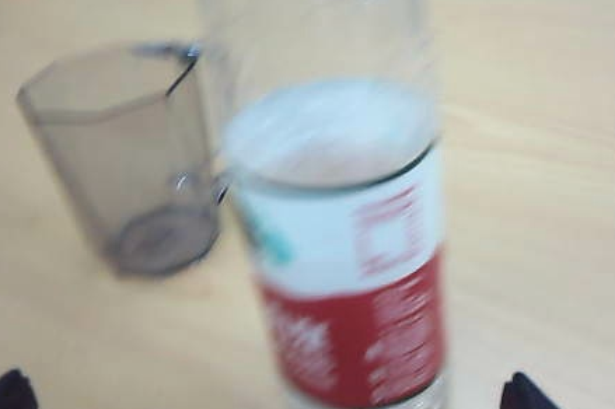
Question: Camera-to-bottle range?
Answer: 6.4 inches.

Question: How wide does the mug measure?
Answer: 2.8 inches.

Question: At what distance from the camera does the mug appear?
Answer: 11.2 inches.

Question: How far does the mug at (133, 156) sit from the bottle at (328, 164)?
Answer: 5.9 inches.

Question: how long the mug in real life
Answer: 4.6 inches.

